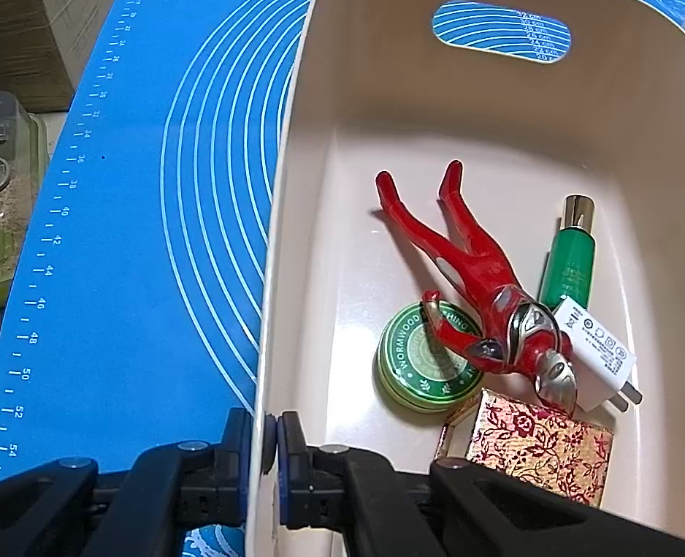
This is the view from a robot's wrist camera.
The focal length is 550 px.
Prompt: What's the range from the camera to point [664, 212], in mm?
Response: about 260 millimeters

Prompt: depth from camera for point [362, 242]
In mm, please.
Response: about 279 millimeters

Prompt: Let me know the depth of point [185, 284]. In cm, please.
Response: about 26.1 centimeters

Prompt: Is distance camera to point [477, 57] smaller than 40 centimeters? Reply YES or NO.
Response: YES

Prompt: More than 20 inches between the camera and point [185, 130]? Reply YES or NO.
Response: NO

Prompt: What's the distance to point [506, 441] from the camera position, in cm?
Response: about 18.0 centimeters

